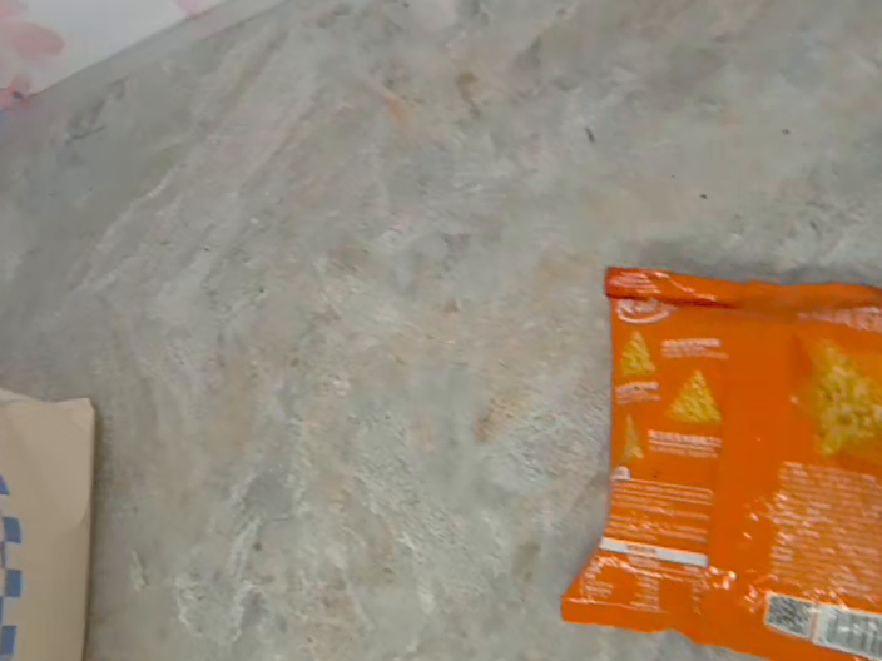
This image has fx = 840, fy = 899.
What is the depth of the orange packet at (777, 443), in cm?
30.9
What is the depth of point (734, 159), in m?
0.385
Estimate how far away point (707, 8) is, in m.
0.411
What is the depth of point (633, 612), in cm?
33.9
